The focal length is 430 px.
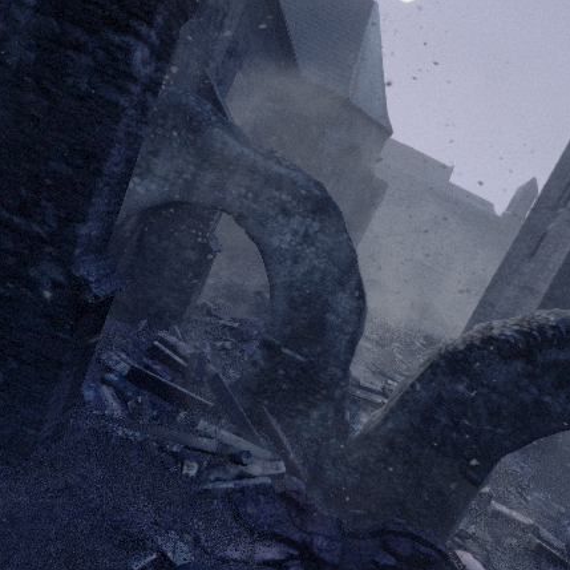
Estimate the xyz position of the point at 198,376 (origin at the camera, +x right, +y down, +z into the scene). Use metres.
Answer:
(-1.33, 1.43, 6.86)

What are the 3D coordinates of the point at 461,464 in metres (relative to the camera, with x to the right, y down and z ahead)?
(2.26, 2.28, 5.30)

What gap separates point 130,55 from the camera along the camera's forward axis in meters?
3.53

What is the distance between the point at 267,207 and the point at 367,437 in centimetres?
352

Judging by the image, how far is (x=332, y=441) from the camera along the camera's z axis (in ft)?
21.9

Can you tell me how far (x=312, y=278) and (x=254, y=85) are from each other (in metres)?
8.09

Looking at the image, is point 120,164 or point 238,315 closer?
point 120,164

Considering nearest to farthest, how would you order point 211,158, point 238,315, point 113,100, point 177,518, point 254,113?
point 113,100 → point 177,518 → point 211,158 → point 238,315 → point 254,113

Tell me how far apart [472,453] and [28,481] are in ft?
16.0

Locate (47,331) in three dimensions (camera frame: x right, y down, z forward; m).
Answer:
(-2.18, 0.42, 4.13)

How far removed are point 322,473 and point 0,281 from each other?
4303mm

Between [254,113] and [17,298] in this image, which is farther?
[254,113]

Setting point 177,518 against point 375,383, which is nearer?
point 177,518

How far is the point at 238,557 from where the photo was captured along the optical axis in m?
4.40

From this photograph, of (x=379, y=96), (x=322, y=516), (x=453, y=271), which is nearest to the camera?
(x=322, y=516)

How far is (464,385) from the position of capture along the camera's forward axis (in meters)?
5.12

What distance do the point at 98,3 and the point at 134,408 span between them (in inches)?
184

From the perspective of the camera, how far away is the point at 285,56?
13.3 m

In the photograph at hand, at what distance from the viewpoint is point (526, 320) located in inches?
206

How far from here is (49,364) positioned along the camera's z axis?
419cm

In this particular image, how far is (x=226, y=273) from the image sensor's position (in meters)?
13.7

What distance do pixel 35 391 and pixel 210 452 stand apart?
7.06 feet

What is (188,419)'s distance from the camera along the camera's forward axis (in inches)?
236
